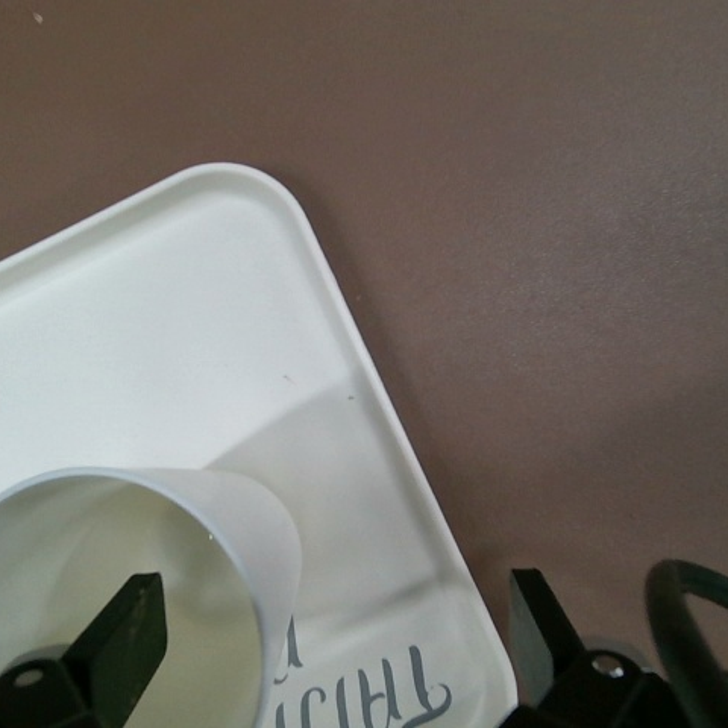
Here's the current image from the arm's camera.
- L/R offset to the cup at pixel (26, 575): 8 cm to the left
